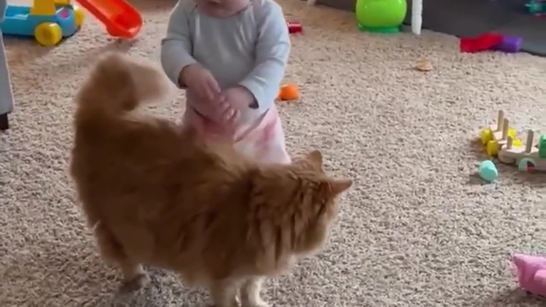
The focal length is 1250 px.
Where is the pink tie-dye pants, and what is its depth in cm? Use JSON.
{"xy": [247, 135], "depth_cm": 255.0}
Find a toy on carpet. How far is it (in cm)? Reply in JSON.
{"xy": [491, 43], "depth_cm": 354.1}
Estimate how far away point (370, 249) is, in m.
2.590
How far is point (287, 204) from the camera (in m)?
2.159
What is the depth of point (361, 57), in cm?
351.7
